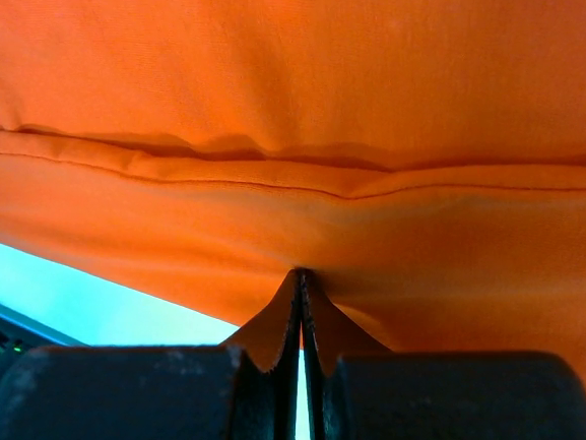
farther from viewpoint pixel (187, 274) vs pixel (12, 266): Pixel (12, 266).
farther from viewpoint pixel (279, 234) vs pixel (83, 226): Pixel (83, 226).
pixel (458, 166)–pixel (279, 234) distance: 6.1 cm.
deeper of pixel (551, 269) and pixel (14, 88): Pixel (14, 88).
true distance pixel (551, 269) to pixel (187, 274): 14.2 cm.
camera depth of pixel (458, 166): 10.6 cm.
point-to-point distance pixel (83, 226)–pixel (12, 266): 16.9 cm.
